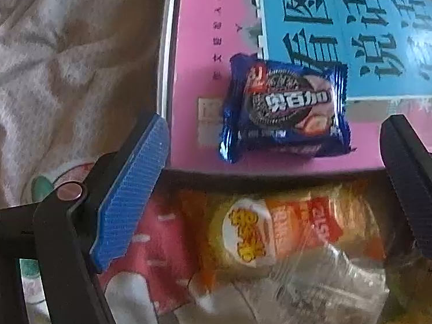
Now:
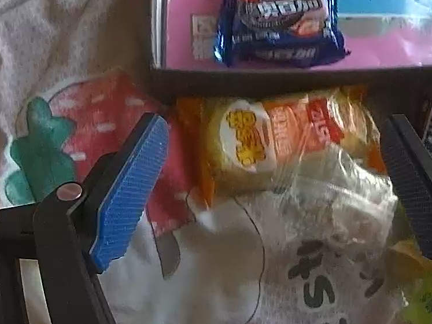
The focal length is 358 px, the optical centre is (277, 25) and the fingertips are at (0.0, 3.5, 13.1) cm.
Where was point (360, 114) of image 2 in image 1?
[360, 209]
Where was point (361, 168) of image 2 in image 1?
[356, 267]
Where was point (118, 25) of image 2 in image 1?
[123, 104]
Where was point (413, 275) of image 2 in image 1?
out of view
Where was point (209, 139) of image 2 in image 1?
[211, 235]
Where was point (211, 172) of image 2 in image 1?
[212, 265]
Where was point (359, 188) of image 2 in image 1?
[352, 287]
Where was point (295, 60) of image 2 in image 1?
[300, 154]
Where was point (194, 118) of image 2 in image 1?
[197, 212]
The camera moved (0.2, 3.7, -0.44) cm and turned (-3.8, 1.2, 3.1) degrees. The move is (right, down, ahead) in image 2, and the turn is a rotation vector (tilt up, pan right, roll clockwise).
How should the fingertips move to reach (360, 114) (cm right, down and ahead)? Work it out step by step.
Match in image 1: (360, 209)
Lens distortion: too large to triangulate
Depth ≈ 17.8 cm
Right of the camera ≈ 4.3 cm
Down from the camera ≈ 4.6 cm
Offset = (right, down, depth) − fingertips = (4.3, 4.6, 17.8) − (0.0, 3.5, 13.1) = (4.3, 1.1, 4.7) cm
Between the fingers? no
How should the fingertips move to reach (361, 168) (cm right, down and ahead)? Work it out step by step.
Match in image 1: (356, 267)
Lens distortion: too large to triangulate
Depth ≈ 14.7 cm
Right of the camera ≈ 3.7 cm
Down from the camera ≈ 6.4 cm
Offset = (right, down, depth) − fingertips = (3.7, 6.4, 14.7) − (0.0, 3.5, 13.1) = (3.7, 2.9, 1.6) cm
Between the fingers? no
